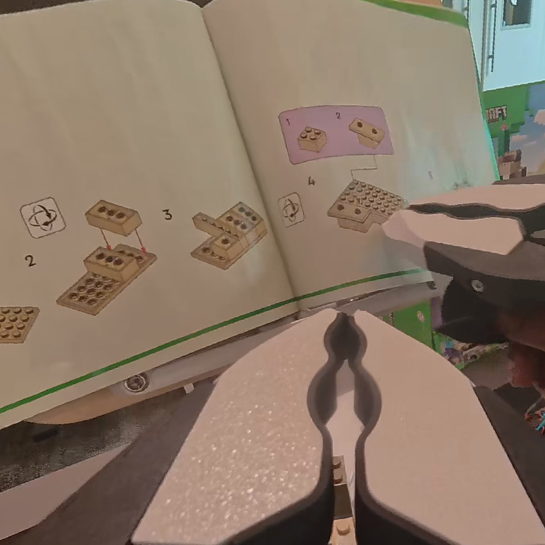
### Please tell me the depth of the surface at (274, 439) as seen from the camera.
7.8 cm

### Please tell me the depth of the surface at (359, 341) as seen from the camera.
10.8 cm

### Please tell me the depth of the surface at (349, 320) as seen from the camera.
11.7 cm

